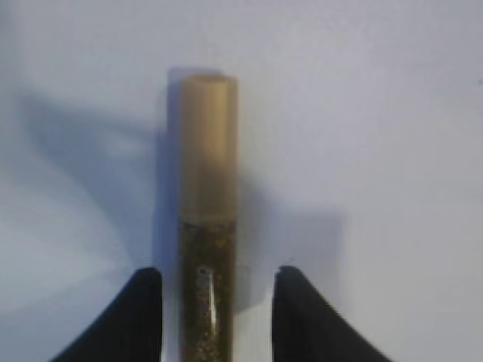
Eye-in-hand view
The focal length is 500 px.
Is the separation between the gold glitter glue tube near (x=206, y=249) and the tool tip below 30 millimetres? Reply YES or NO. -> YES
